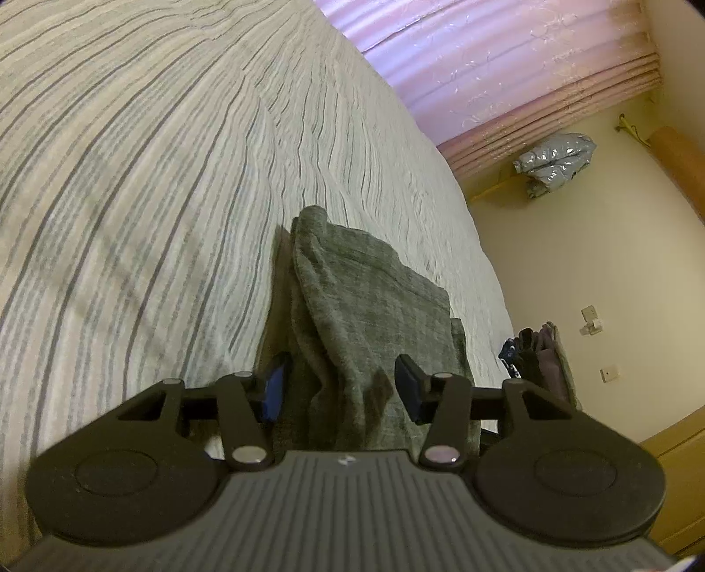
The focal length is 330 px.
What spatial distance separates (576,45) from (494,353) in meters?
1.988

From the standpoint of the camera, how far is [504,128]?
1.765 m

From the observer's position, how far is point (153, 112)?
0.119m

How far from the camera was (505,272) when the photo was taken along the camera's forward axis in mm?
2155

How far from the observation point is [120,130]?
0.330 ft

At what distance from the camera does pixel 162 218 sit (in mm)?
112

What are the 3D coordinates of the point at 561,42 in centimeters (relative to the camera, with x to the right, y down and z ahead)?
(127.2, -143.3, 123.9)

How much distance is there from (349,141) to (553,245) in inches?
84.22

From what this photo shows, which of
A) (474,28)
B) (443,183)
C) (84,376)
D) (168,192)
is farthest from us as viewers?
(474,28)

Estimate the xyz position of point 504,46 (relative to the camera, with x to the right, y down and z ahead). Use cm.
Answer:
(88.0, -132.9, 133.9)

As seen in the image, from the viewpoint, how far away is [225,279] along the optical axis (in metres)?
0.132

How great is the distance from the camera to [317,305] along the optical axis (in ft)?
0.468

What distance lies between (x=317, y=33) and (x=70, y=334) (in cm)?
74.8

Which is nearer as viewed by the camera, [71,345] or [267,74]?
[71,345]

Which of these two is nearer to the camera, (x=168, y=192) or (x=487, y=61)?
(x=168, y=192)

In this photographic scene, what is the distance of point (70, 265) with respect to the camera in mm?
77

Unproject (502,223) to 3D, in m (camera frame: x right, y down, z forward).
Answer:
(1.198, -0.454, 2.326)

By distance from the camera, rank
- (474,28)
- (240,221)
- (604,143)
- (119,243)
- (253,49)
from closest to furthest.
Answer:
(119,243), (240,221), (253,49), (474,28), (604,143)

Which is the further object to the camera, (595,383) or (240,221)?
(595,383)

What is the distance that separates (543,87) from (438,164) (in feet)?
3.894

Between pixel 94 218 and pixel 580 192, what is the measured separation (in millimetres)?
2686

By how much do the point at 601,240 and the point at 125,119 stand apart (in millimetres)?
2470

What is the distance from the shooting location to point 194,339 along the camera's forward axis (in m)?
0.110
